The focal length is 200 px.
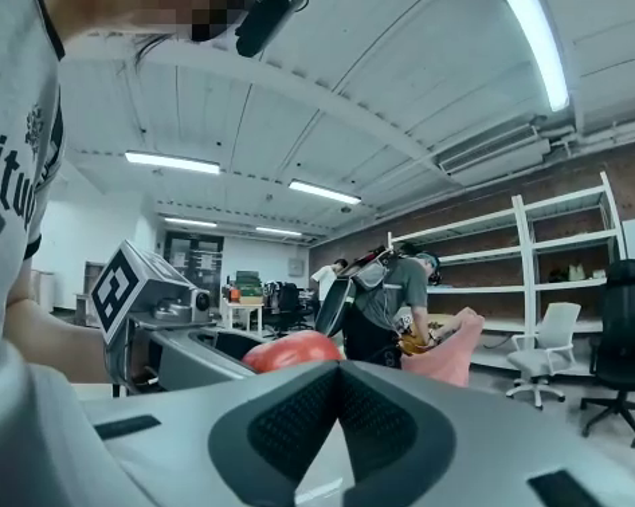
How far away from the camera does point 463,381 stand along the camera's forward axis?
976 millimetres

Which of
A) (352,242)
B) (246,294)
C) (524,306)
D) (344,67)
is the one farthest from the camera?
(352,242)

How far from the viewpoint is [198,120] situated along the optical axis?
1.74 meters

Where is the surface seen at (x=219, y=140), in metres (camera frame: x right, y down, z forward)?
(-1.135, -1.284, 2.076)

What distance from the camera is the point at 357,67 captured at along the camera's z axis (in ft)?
3.99

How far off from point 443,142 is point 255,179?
2.57 m

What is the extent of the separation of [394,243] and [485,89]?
217.3cm

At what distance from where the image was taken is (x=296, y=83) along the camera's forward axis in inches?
52.36

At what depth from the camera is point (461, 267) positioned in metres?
2.33

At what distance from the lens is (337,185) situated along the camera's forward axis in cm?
310.8

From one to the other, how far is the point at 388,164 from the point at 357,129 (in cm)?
75.0

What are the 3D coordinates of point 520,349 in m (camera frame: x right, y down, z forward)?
(1.717, 0.832, 1.153)

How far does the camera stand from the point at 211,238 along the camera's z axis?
4333 millimetres

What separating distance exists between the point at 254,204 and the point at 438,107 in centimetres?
340.1

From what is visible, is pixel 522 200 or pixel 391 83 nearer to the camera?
pixel 391 83

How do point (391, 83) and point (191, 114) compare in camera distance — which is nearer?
point (391, 83)

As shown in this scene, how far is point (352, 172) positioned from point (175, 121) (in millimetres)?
2228

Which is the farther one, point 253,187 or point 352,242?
point 352,242

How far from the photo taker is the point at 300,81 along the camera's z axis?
1.34 meters

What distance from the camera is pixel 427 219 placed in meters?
2.92

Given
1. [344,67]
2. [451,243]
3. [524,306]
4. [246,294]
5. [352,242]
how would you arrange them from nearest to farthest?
[344,67] → [524,306] → [451,243] → [246,294] → [352,242]

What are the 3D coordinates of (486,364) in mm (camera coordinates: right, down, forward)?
(1657, 1113, 1469)

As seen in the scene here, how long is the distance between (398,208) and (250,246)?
321.5cm
